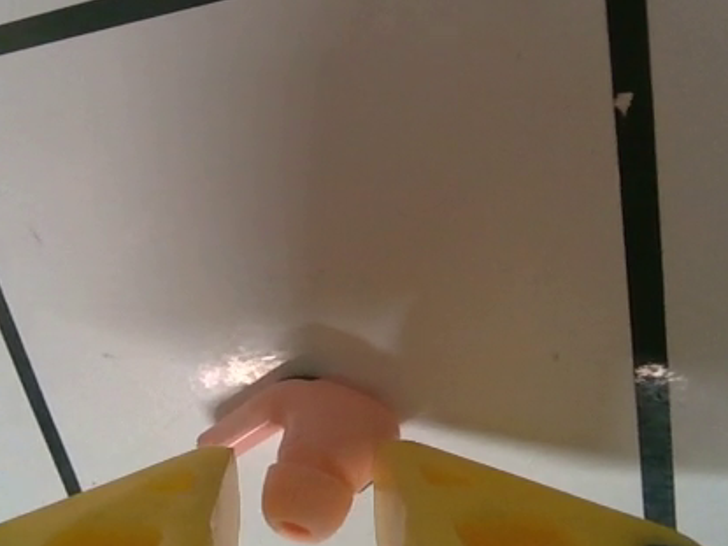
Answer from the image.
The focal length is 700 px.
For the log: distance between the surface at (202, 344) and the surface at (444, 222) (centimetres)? 4 centimetres
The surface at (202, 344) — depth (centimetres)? 11 centimetres
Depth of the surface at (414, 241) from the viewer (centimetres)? 9 centimetres
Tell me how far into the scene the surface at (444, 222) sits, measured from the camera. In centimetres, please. 9 centimetres
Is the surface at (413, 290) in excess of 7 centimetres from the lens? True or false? True
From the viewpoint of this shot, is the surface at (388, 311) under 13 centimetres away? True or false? True
